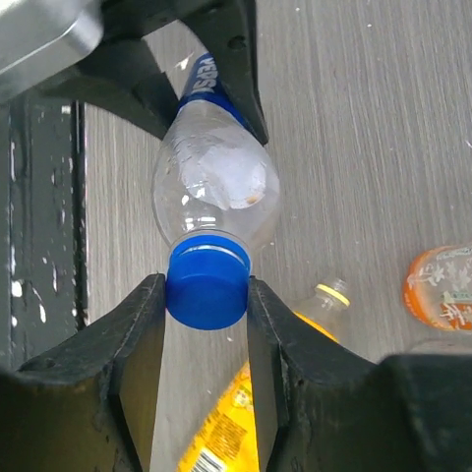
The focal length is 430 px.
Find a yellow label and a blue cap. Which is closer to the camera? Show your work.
Yellow label: pixel (221, 451), depth ≈ 31.3 cm
Blue cap: pixel (206, 284), depth ≈ 14.1 cm
Comparison: 14.1 < 31.3
Answer: blue cap
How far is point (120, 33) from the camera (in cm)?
19.0
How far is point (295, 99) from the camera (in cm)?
41.0
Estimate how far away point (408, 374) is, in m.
0.033
